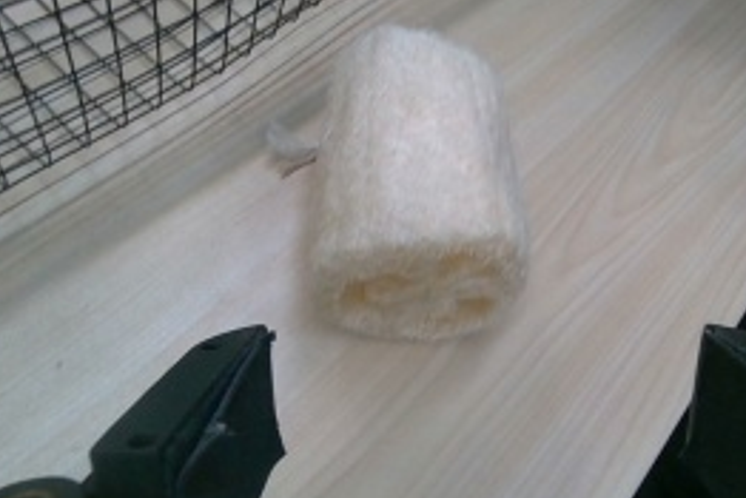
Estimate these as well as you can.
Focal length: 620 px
The estimated width of the loofah roll at 417,243 is 2.2 inches.
The longest visible dimension of the loofah roll at 417,243 is 3.6 inches.
The camera sees the loofah roll at 417,243 at a depth of 5.9 inches.
